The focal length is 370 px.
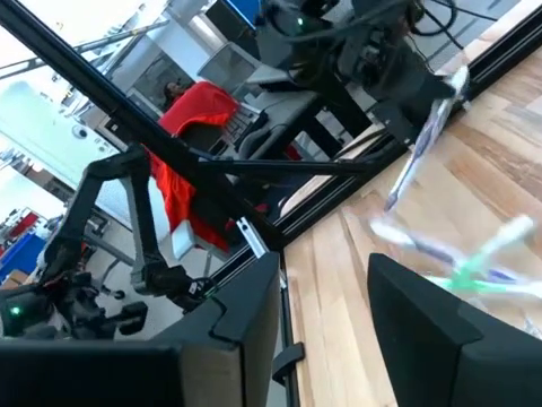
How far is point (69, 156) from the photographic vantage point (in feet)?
13.776

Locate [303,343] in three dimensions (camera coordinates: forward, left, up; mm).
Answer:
(513, -46, -196)

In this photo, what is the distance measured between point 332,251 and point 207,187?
0.246 meters

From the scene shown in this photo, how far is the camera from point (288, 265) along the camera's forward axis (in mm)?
681

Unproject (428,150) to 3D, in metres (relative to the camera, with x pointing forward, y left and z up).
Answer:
(0.593, -0.260, 0.087)

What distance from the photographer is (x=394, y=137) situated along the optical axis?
654 millimetres

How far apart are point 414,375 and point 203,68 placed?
9.483 ft

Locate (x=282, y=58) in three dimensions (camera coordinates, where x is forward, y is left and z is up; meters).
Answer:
(0.426, -0.014, 0.168)

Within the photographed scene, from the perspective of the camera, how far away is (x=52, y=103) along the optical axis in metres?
4.180

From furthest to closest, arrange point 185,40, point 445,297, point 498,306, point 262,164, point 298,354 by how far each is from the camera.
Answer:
point 185,40, point 262,164, point 298,354, point 498,306, point 445,297

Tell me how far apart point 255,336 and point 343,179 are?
65.1 cm

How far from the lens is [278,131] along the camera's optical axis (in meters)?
1.045

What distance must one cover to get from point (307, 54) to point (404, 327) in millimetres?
399

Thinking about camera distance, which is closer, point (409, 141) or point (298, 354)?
point (298, 354)

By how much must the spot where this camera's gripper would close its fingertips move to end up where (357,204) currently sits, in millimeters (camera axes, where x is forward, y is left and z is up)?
(538, -138, 18)

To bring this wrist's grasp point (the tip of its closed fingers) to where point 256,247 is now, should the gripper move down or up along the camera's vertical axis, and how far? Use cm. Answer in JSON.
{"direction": "down", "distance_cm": 6.0}

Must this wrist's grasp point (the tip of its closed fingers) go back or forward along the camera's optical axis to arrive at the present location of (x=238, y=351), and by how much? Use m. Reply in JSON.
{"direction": "back", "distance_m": 0.049}

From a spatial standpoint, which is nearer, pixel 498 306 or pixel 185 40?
pixel 498 306

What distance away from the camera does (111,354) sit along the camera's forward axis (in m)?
0.036

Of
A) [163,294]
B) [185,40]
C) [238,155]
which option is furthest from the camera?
[185,40]

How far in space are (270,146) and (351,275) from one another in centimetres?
58.1

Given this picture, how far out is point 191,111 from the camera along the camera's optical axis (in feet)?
5.449

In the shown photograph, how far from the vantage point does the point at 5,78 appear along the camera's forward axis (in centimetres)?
385.6

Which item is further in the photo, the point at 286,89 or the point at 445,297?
the point at 286,89

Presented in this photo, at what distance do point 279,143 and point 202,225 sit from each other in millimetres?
783

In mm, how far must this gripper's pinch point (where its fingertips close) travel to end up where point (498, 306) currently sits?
329

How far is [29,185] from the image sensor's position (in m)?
4.494
